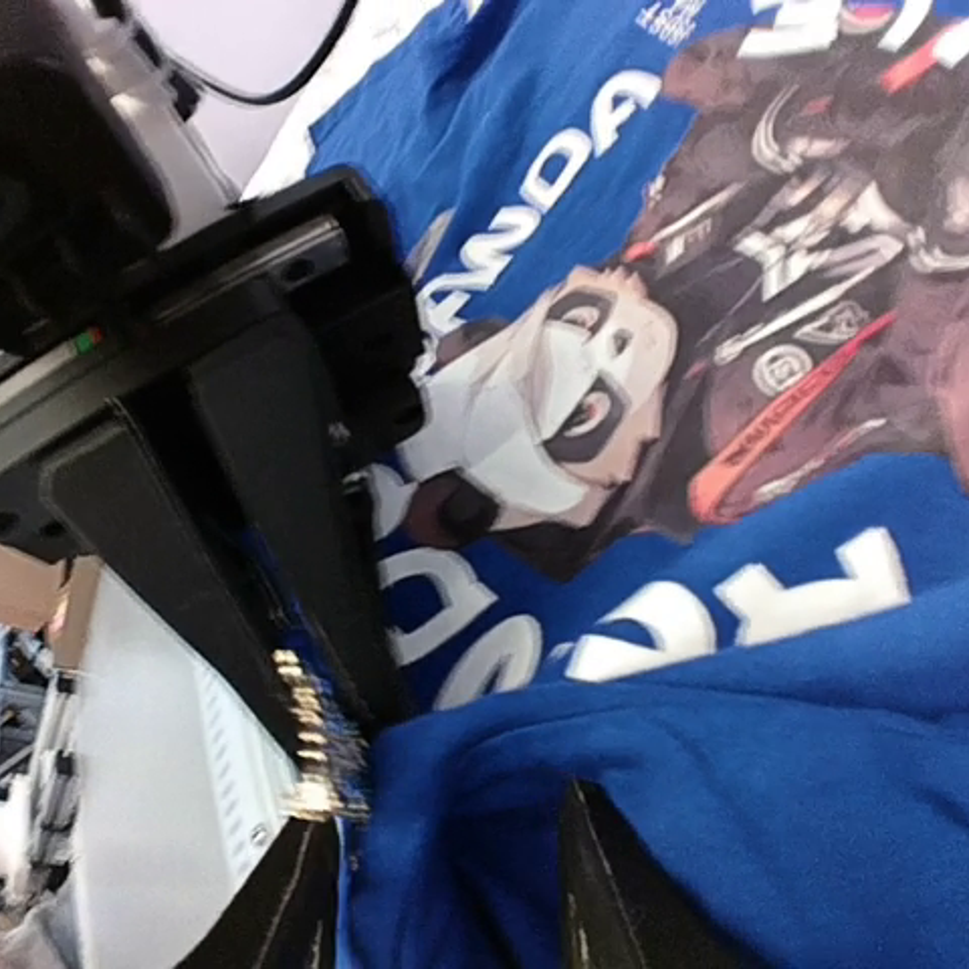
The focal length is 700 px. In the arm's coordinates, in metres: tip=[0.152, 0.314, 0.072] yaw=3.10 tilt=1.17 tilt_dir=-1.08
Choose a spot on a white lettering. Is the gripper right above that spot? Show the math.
White lettering: at (772, 614)
Spot straight below the gripper: (511, 828)
Error right in the picture ~ 0.042 m
Error up in the picture ~ 0.028 m
Picture right, in the arm's axes = (cos(yaw), sin(yaw)) = (cos(3.10), sin(3.10)) = (-0.999, 0.042)
Picture up, in the arm's axes = (-sin(yaw), cos(yaw)) = (-0.042, -0.999)
Move = error right * picture right + error up * picture up = 0.042 * (-0.999, 0.042) + 0.028 * (-0.042, -0.999) = (-0.043, -0.026) m
New position = tip + move = (0.152, 0.314) + (-0.043, -0.026) = (0.109, 0.288) m
Distance to move = sqrt((-0.043)**2 + (-0.026)**2) = 0.050 m
Lined up (within 0.02 m)? 0.050 >= 0.02, so no
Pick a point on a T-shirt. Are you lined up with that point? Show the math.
T-shirt: at (756, 449)
Spot straight below the gripper: (511, 828)
Error right in the picture ~ 0.036 m
Error up in the picture ~ 0.066 m
Picture right, in the arm's axes = (cos(yaw), sin(yaw)) = (cos(3.10), sin(3.10)) = (-0.999, 0.042)
Picture up, in the arm's axes = (-sin(yaw), cos(yaw)) = (-0.042, -0.999)
Move = error right * picture right + error up * picture up = 0.036 * (-0.999, 0.042) + 0.066 * (-0.042, -0.999) = (-0.039, -0.064) m
New position = tip + move = (0.152, 0.314) + (-0.039, -0.064) = (0.113, 0.250) m
Distance to move = sqrt((-0.039)**2 + (-0.064)**2) = 0.075 m
Lined up (within 0.02 m)? 0.075 >= 0.02, so no
